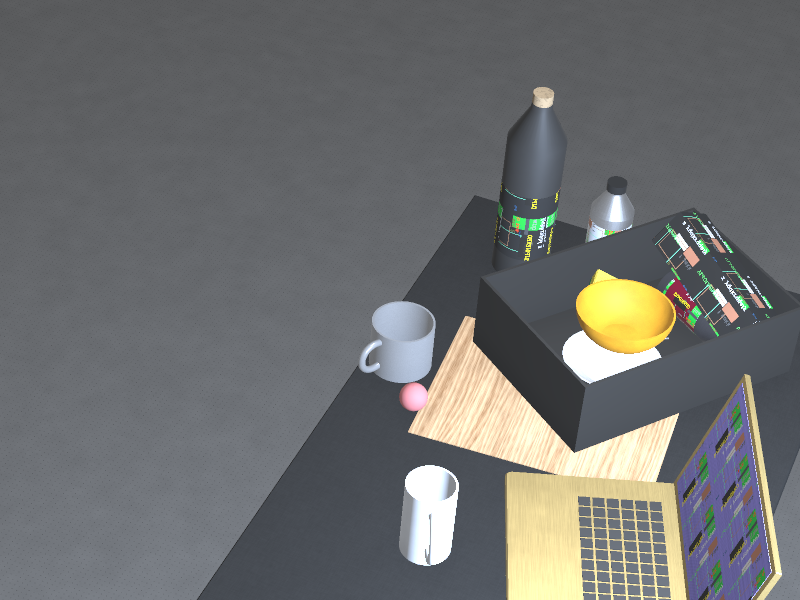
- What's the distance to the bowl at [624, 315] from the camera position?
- 2.79 m
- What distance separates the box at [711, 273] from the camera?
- 2.79 m
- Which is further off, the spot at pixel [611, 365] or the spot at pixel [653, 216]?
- The spot at pixel [653, 216]
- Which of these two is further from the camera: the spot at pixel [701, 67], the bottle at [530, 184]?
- The spot at pixel [701, 67]
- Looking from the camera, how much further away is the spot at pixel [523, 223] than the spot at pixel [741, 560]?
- 0.55 m
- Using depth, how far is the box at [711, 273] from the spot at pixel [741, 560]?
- 0.56 m
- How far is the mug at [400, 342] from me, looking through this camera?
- 2.72 m
